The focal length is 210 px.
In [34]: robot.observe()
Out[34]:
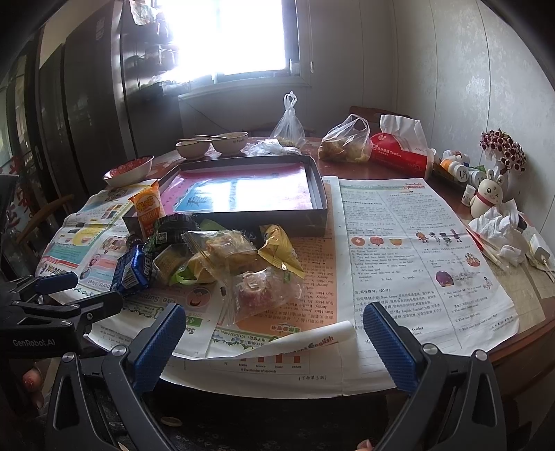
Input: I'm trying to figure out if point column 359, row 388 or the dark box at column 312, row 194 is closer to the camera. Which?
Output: point column 359, row 388
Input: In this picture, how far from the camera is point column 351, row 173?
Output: about 17.7 inches
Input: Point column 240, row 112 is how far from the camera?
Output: about 49.0 inches
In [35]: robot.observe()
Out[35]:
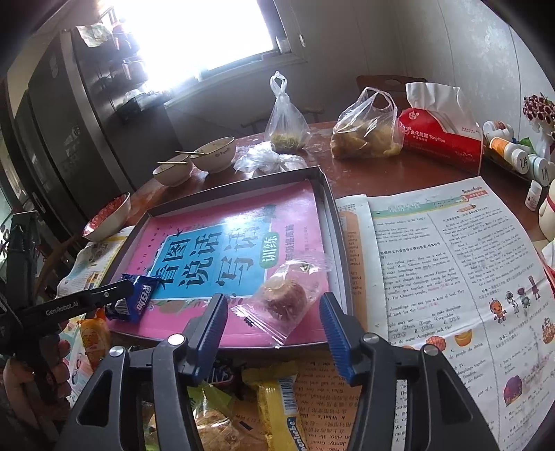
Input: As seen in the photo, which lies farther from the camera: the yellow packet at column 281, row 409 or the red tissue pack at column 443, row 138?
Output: the red tissue pack
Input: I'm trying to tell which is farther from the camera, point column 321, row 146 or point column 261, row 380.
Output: point column 321, row 146
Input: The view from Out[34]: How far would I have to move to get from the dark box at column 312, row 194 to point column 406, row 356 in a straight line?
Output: about 12.0 inches
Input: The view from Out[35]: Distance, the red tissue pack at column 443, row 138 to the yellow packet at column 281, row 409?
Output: about 17.0 inches
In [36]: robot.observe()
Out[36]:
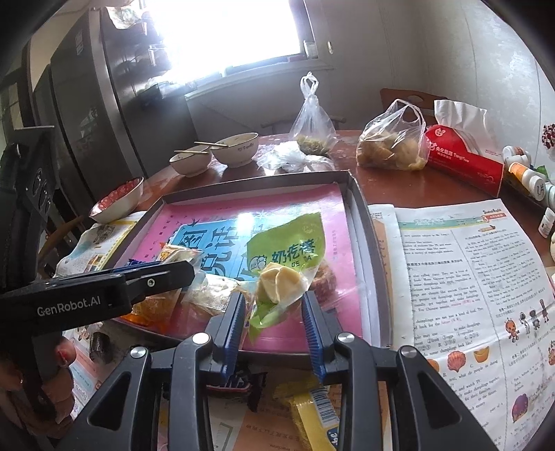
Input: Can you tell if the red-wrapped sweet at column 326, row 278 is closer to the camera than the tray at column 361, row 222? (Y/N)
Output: Y
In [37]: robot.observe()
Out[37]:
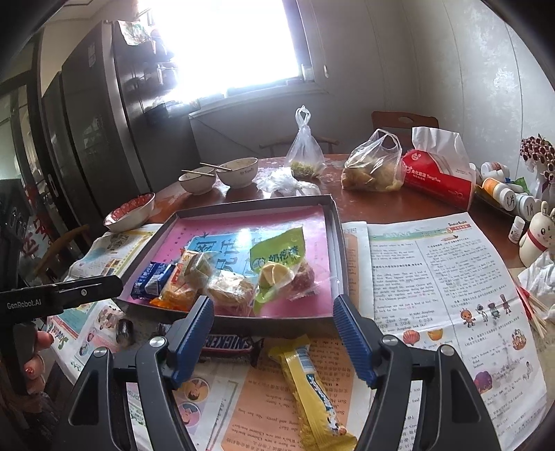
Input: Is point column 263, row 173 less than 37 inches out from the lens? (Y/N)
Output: Y
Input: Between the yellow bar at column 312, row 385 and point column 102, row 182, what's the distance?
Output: about 50.7 inches
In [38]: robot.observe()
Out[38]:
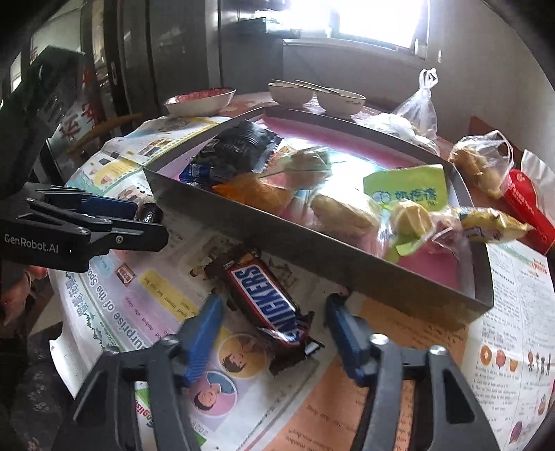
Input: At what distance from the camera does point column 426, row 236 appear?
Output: about 4.4 inches
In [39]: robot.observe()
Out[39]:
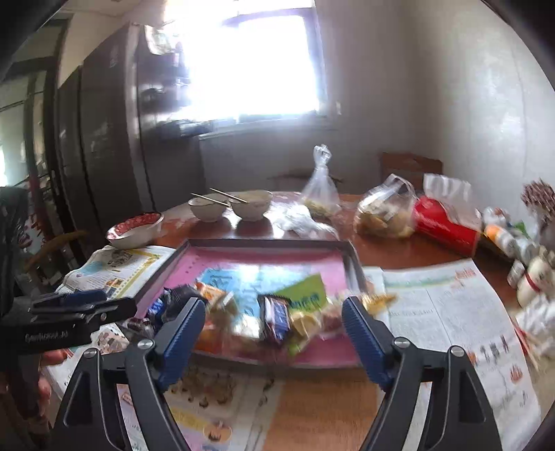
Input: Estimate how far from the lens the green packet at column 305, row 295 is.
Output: about 9.3 inches
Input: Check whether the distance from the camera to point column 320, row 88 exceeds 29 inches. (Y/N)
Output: Y
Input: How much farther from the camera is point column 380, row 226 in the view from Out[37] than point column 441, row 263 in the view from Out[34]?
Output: 3.7 inches
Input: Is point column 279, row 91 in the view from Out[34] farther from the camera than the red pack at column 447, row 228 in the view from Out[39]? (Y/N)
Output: Y
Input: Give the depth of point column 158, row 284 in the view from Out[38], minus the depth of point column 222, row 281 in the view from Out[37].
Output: -3.2 inches
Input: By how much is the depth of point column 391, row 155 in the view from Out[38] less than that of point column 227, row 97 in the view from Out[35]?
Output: 31.4 inches
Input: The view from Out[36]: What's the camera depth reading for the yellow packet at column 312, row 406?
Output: about 3.7 inches
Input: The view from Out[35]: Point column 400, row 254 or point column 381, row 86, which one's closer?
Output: point column 400, row 254
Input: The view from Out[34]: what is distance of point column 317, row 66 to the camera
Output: about 39.6 inches
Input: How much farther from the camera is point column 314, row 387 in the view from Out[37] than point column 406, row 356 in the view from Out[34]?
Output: 2.9 inches
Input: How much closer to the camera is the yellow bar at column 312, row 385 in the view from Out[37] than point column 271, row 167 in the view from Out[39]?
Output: 47.1 inches
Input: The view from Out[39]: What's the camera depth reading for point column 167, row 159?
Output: about 38.5 inches
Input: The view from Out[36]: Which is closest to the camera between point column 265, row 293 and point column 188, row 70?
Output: point column 265, row 293
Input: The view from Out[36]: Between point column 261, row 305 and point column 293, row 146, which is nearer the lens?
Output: point column 261, row 305
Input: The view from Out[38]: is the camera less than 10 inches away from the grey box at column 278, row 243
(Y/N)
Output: Y
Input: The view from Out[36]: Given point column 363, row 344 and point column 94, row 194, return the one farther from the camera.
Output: point column 94, row 194
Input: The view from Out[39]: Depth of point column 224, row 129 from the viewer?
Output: about 49.0 inches
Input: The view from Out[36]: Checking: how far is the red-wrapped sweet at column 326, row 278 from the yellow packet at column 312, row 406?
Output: about 3.4 inches
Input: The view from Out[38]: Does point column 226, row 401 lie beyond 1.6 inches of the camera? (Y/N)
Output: Y
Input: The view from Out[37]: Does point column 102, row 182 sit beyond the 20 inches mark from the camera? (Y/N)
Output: Y
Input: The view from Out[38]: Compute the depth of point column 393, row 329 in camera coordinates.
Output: about 4.5 inches
